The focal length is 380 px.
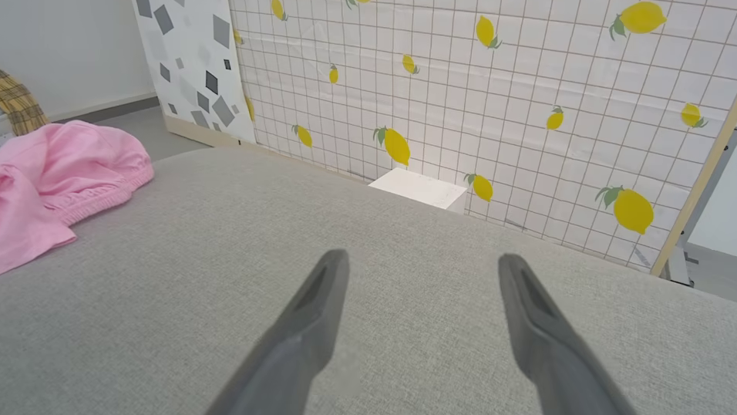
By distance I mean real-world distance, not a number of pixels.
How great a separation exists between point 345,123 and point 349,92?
0.089m

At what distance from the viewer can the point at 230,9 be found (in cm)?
114.9

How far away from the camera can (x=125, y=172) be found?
18.57 inches

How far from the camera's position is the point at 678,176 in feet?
2.162

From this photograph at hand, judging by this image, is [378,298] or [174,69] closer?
[378,298]

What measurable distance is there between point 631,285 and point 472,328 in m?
0.172

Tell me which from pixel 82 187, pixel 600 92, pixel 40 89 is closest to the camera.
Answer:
pixel 82 187

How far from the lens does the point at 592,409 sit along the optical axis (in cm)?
5.8

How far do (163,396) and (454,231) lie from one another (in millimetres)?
285

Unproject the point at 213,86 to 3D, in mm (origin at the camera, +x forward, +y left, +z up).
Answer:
(1340, 506, 400)

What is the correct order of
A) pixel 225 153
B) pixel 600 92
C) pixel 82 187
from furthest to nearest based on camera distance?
pixel 600 92
pixel 225 153
pixel 82 187

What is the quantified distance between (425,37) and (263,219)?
24.72 inches

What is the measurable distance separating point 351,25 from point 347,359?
87.7 centimetres

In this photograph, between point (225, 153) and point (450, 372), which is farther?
point (225, 153)

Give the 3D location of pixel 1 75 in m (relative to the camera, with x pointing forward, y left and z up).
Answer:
(1.239, 1.107, 0.397)

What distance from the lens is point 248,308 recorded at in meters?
0.302

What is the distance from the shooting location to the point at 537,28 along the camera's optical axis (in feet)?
2.331

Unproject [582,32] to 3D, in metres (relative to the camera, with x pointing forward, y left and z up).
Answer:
(0.669, -0.391, 0.321)

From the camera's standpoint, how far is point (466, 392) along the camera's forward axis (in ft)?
0.756

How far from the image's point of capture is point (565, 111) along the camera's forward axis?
73.7 centimetres

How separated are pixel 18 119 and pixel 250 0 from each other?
2.576 feet

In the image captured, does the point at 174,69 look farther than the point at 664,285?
Yes

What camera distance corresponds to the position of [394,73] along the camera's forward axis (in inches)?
36.76
